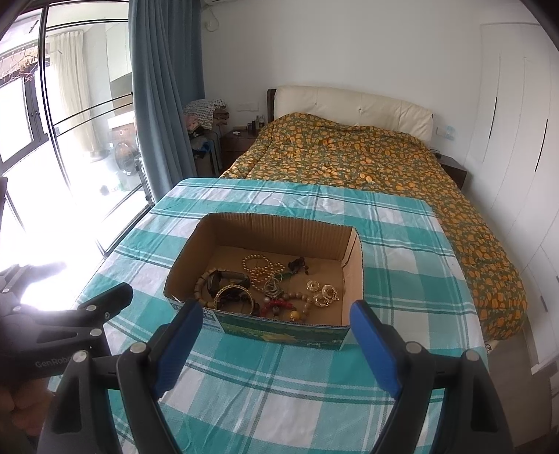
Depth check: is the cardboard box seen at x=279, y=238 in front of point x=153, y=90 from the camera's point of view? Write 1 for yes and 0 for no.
1
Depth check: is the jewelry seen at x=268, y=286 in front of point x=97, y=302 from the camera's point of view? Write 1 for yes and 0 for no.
0
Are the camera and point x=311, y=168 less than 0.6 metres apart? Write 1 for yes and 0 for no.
0
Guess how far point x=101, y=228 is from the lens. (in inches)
That's 57.0 inches.
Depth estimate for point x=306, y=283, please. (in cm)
That's 40.1 centimetres.
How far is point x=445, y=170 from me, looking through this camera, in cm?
That's 183.8 centimetres.
